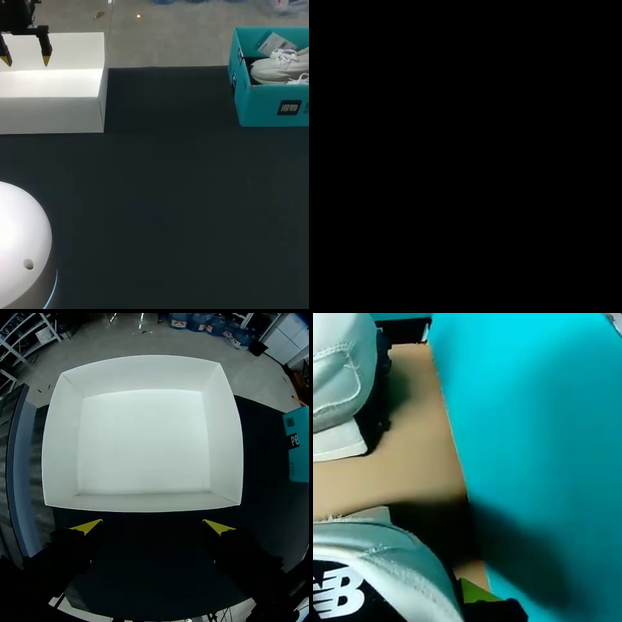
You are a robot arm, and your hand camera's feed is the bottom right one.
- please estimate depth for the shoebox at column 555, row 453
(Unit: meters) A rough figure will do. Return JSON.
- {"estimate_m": 0.08}
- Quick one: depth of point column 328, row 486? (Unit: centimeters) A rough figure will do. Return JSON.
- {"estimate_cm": 14}
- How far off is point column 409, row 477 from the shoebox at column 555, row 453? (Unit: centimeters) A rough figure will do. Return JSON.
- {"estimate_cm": 12}
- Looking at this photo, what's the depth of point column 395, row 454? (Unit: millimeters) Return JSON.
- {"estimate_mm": 163}
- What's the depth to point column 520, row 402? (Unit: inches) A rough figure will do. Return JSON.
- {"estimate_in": 4}
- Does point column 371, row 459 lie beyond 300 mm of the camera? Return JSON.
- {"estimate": false}
